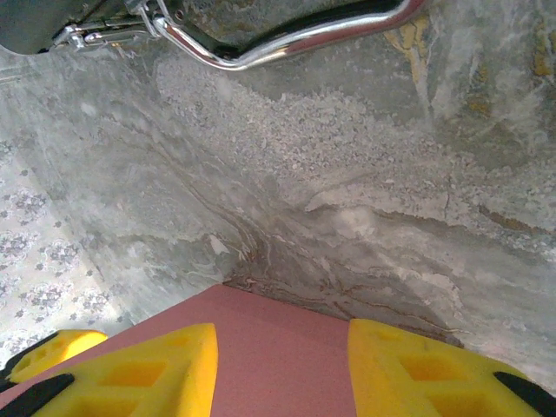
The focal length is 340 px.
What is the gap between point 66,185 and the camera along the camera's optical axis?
50.9 centimetres

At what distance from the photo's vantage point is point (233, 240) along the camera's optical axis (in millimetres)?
241

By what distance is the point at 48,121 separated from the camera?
409 mm

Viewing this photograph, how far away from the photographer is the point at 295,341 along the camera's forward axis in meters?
0.18

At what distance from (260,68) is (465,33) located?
0.272 ft

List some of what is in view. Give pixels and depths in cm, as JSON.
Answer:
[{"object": "flat pink panel", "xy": [278, 373], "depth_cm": 15.8}]

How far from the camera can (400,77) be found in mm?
112

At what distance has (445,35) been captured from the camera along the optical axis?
0.10m

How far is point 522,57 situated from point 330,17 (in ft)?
0.18

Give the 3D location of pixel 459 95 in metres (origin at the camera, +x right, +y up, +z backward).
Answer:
(0.055, 0.034, -0.102)

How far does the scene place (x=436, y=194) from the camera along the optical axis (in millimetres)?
122

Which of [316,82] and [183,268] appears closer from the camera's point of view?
[316,82]

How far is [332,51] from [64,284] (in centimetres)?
73.0

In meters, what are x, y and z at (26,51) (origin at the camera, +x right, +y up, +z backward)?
(-0.125, 0.078, -0.167)

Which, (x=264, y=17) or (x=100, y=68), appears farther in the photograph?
(x=100, y=68)

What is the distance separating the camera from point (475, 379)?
6.0 centimetres

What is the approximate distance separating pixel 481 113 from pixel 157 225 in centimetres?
29.1

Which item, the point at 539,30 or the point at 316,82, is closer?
the point at 539,30
